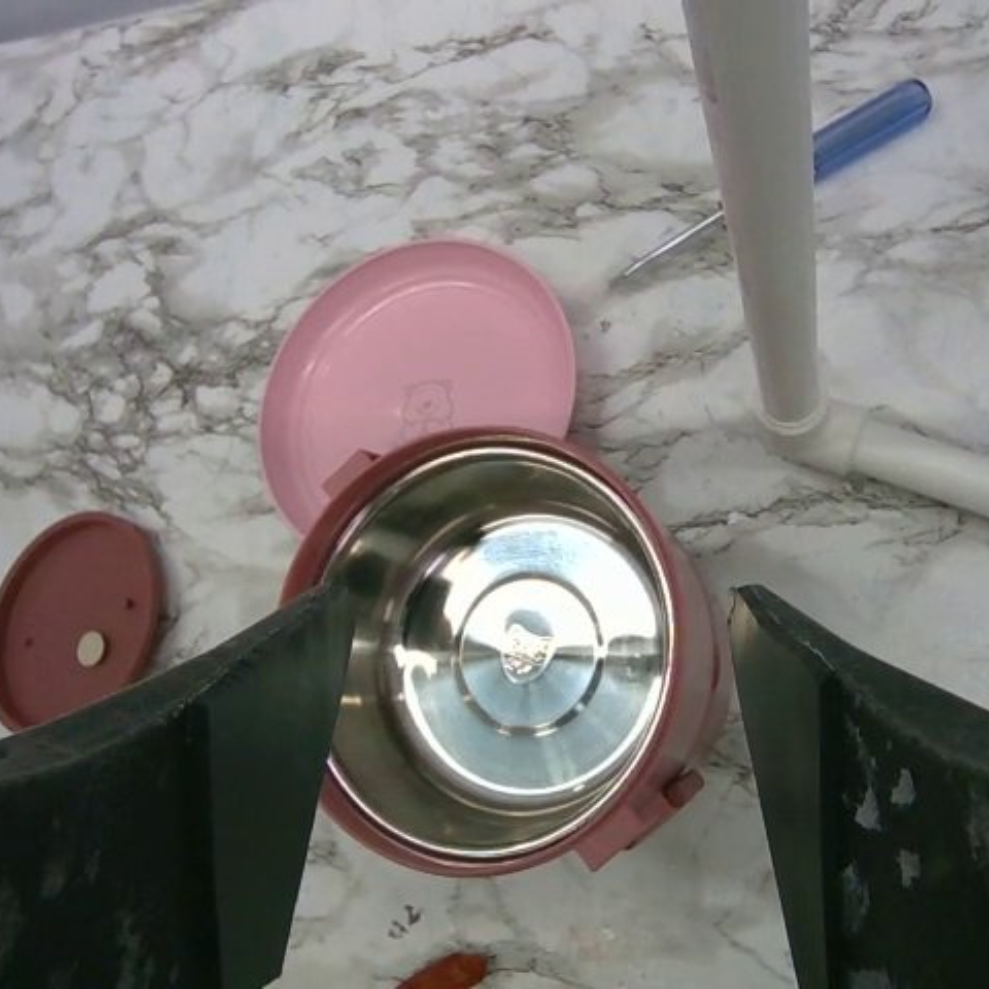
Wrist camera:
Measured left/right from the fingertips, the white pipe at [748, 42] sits 43 mm to the right.
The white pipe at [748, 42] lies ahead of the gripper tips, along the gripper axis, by 95 mm.
